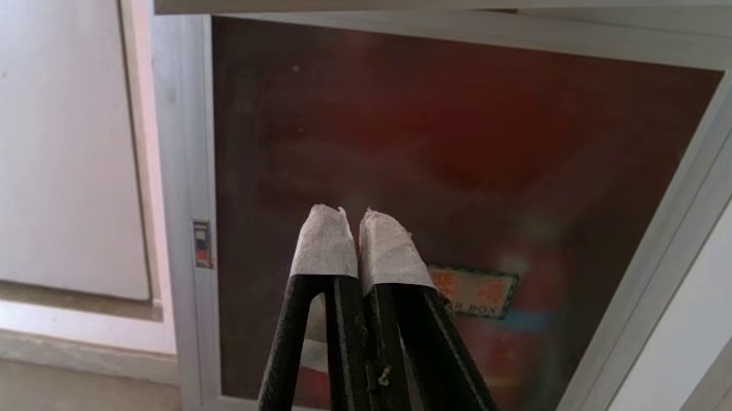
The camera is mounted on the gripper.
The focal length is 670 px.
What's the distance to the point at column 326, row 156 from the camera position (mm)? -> Around 846 mm.
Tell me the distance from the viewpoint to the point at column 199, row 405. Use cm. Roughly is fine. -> Approximately 115 cm.
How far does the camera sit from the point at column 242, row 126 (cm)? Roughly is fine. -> Approximately 83 cm.
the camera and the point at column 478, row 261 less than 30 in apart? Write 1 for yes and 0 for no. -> 0
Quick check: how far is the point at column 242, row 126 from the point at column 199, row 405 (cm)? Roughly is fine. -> Best guess: 58 cm.
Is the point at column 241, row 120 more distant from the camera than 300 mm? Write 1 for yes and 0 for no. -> 1
